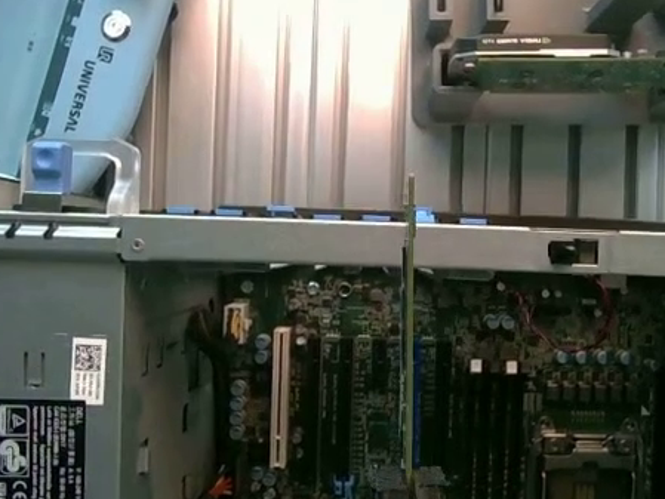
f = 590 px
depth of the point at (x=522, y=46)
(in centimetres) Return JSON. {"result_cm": 30.8}
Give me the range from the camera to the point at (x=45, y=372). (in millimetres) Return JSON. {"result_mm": 233}
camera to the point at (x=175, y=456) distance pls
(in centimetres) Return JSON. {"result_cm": 30.2}
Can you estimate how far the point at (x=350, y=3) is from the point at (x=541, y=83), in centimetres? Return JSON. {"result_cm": 14.0}
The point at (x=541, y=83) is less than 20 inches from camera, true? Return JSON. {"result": true}
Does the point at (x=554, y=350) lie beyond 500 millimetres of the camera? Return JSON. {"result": false}
